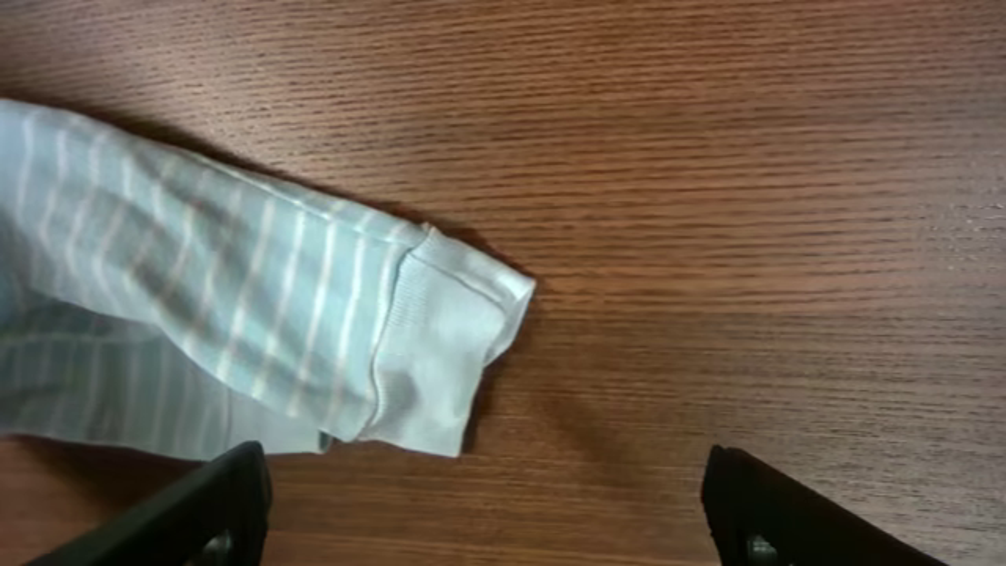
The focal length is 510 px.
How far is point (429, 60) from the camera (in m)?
0.146
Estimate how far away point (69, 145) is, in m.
0.167
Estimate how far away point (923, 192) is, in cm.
13.5
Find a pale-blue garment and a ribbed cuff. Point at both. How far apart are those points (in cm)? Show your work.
Pale-blue garment: at (236, 312), depth ≈ 16.7 cm
Ribbed cuff: at (462, 296), depth ≈ 15.6 cm
Offset across the image ≈ 7.6 cm
Depth offset = 16.7 - 15.6 = 1.1 cm
Distance = √(offset across the image² + depth offset²) = √(7.6² + 1.1²) = 7.7 cm
